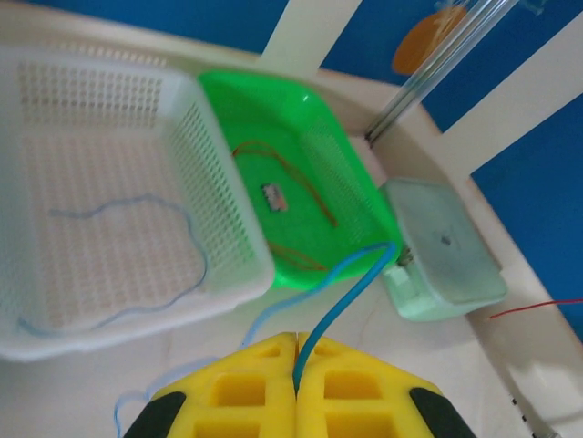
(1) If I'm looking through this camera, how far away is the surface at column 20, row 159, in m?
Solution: about 0.431 m
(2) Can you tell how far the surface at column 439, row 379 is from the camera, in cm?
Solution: about 58.4 cm
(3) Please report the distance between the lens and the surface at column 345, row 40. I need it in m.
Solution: about 0.637 m
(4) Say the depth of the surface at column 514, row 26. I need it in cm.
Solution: about 66.0 cm
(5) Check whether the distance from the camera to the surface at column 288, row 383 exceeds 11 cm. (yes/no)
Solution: no
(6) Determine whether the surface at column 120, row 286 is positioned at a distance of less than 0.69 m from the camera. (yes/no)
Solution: yes
